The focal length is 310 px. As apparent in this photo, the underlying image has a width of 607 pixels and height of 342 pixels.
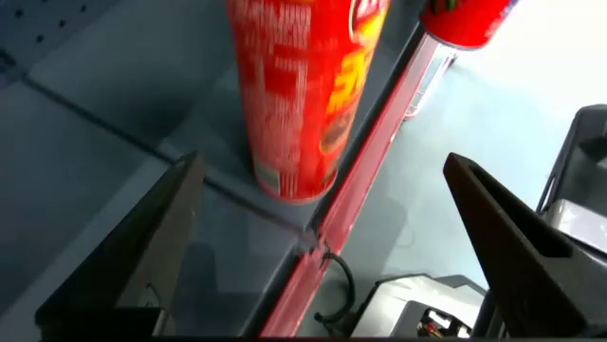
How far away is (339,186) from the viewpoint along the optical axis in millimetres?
256

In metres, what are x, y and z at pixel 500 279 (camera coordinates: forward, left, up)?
(0.091, -0.059, -0.030)

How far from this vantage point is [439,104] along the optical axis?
1.511 metres

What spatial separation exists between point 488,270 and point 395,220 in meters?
1.195

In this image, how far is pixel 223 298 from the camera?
20.5 centimetres

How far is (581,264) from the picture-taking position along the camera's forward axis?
0.077m

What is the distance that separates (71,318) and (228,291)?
15.2 cm

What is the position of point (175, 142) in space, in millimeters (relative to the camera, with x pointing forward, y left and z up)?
(256, 104, 28)

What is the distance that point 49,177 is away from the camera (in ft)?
0.775

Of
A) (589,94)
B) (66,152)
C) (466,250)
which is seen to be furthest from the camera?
(589,94)

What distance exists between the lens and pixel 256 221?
23.0 centimetres

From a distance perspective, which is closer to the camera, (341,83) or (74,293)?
(74,293)

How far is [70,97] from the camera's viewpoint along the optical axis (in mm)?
269

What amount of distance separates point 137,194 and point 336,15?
0.654 ft

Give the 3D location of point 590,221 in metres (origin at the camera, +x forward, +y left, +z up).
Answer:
(0.393, -0.368, -0.057)

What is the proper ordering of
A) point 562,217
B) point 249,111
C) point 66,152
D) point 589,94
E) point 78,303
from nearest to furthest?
1. point 78,303
2. point 249,111
3. point 66,152
4. point 562,217
5. point 589,94

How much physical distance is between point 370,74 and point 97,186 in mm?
254

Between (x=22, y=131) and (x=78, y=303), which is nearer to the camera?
(x=78, y=303)

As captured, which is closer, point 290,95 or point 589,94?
point 290,95

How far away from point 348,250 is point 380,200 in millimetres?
251

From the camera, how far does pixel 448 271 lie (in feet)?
3.884

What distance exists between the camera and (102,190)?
0.234m

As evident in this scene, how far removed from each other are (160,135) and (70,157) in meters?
0.070
